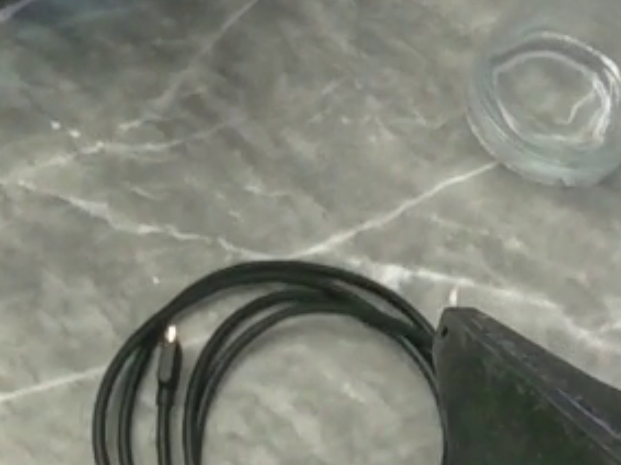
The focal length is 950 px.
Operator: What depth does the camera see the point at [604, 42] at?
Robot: 43.8 cm
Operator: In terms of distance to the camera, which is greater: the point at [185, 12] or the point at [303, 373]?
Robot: the point at [185, 12]
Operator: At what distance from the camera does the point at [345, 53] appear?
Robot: 51.1 cm
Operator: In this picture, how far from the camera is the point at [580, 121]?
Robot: 48.0 cm
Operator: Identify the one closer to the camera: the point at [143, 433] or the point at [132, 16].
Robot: the point at [143, 433]
